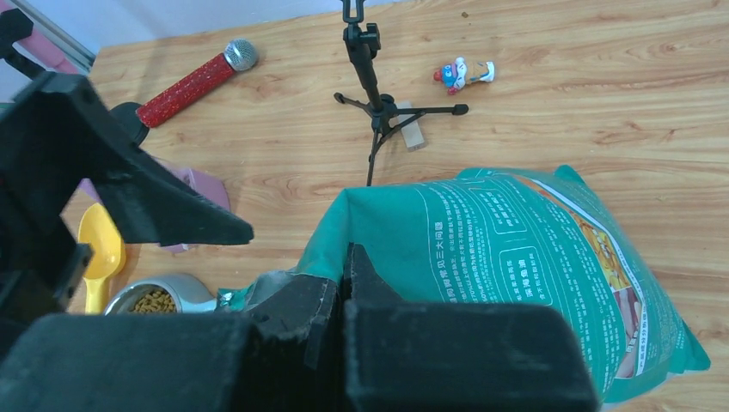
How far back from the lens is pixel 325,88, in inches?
Approximately 23.3in.
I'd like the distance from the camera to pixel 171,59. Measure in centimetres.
Approximately 71.8cm.
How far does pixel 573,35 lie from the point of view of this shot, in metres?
Approximately 0.511m.
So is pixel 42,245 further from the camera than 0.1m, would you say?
Yes.
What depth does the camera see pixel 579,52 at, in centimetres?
Approximately 50.0cm.
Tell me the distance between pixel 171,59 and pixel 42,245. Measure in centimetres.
Approximately 66.7cm.
